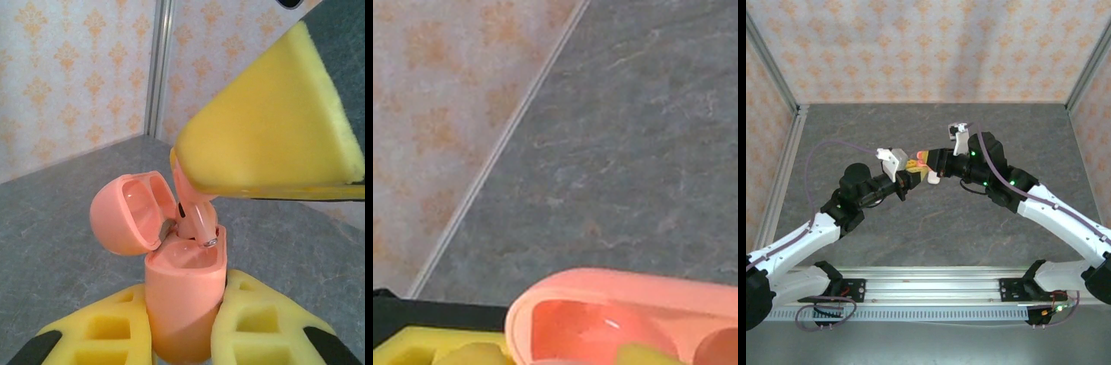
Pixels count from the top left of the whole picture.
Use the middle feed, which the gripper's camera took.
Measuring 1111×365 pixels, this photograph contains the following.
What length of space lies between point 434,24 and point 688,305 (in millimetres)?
662

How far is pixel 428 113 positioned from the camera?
2.432 feet

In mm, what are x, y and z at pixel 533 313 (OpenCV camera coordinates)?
(-4, 21, 114)

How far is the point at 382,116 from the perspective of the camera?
71.0 centimetres

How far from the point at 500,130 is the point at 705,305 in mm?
708

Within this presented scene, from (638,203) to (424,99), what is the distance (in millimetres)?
306

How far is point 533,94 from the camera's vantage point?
0.72 m

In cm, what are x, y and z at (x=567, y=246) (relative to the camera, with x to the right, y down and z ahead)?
(1.0, 5.2, 56.8)

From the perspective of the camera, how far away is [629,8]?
26.18 inches

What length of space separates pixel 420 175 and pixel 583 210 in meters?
0.25

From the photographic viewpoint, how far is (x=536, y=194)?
2.053 ft

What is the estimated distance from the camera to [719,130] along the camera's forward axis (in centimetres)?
51.3

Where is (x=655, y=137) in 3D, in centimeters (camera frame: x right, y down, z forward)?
(8.3, -3.8, 55.6)

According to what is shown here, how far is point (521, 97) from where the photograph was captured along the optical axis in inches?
31.56

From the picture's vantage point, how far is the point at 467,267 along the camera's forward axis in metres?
0.65

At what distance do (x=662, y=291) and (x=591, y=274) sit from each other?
0.01m

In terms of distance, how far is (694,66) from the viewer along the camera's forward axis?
56.5cm
